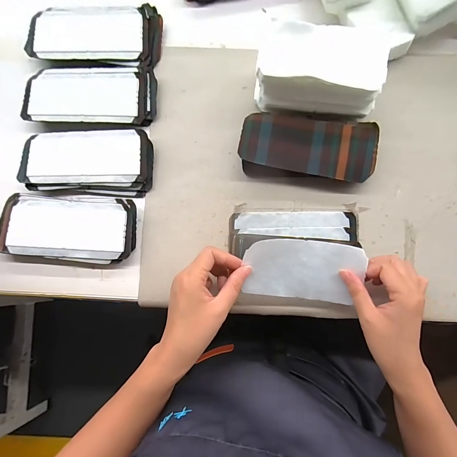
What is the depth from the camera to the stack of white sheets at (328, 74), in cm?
36.8
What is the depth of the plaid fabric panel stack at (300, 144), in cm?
37.8
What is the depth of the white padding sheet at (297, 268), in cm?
33.4
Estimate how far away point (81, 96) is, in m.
0.39
